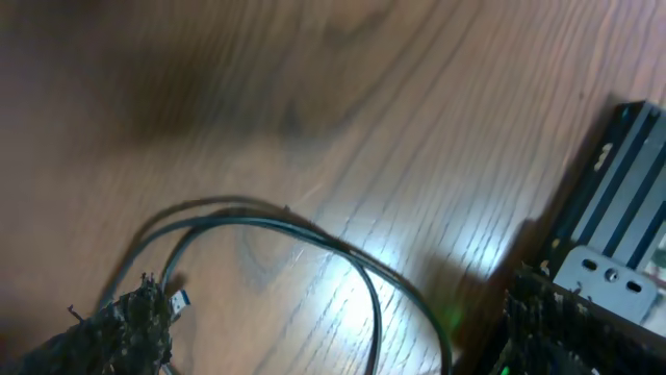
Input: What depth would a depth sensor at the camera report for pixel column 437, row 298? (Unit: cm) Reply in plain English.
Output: Along the camera's viewing axis, pixel column 437, row 298 is 24.2 cm out.
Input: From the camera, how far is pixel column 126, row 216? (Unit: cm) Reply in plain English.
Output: From the viewpoint of this photo, pixel column 126, row 216 is 22.7 cm away.
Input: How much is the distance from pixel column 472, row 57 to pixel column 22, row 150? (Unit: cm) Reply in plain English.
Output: Taking depth into account, pixel column 472, row 57 and pixel column 22, row 150 are 30.7 cm apart.
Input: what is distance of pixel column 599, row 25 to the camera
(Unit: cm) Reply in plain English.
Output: From the lens, pixel column 599, row 25 is about 23.0 cm away.
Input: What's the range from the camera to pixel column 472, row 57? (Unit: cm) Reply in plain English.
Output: Relative to the camera, pixel column 472, row 57 sits at a depth of 22.8 cm.
